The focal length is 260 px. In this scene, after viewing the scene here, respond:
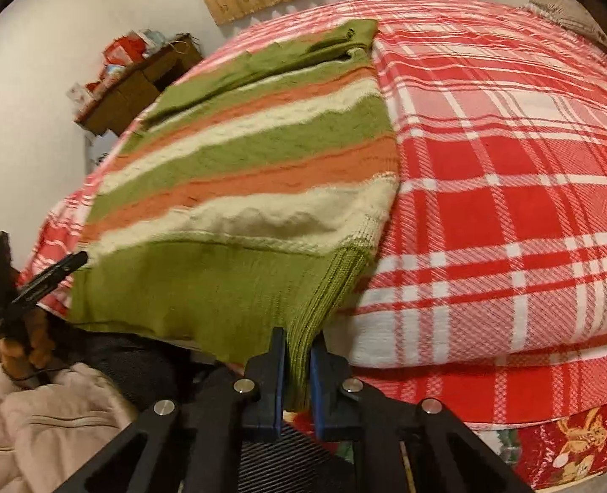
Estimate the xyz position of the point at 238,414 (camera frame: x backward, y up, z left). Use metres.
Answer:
(-0.061, -0.047, 0.018)

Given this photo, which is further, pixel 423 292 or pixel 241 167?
pixel 241 167

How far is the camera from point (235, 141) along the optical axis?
225 millimetres

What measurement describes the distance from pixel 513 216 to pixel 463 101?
0.116 meters

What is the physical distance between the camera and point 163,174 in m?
0.251

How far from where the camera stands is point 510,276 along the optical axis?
0.292 ft

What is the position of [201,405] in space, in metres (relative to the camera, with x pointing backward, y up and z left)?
(-0.065, -0.049, 0.031)

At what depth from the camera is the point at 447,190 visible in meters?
0.120

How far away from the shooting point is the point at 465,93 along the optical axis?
15.8 centimetres

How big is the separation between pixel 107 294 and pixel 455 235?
0.284 m

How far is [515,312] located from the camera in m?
0.082

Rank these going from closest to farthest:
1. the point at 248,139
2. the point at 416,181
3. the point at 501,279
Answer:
the point at 501,279
the point at 416,181
the point at 248,139

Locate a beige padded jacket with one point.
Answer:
(37,433)

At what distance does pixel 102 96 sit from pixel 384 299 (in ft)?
6.627

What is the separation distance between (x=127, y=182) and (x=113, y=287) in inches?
6.75

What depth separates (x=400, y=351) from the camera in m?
0.105

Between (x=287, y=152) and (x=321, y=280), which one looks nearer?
(x=321, y=280)

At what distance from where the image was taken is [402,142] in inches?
5.77
